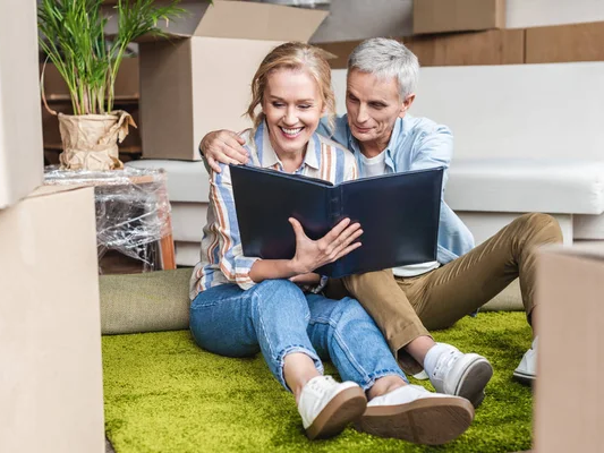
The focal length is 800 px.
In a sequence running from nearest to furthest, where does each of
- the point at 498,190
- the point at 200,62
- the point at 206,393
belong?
the point at 206,393 → the point at 498,190 → the point at 200,62

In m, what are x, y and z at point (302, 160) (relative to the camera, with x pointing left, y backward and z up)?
(0.00, -1.61, 0.13)

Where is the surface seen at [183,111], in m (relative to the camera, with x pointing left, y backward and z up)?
(0.39, -2.63, 0.38)

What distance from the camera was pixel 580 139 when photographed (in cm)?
265

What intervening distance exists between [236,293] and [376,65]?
1.87ft

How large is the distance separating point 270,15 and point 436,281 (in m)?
1.44

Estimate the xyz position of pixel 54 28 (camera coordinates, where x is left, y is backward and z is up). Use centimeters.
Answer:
(70, -224, 56)

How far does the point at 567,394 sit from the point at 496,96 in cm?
223

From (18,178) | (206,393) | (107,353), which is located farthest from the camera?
(107,353)

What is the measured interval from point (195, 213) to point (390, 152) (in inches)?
39.4

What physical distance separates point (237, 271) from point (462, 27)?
1.85m

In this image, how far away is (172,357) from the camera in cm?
167

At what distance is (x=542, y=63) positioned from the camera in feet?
9.09

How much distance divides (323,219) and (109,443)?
1.64 feet

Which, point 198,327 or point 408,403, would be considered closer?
point 408,403

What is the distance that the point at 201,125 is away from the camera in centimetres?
262

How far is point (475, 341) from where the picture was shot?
5.74ft

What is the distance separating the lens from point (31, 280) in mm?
983

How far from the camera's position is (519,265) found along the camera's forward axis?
4.98 ft

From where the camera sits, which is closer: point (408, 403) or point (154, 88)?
point (408, 403)

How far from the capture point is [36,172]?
1074 millimetres

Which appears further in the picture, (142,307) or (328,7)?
(328,7)

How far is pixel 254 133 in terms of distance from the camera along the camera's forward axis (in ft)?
5.27
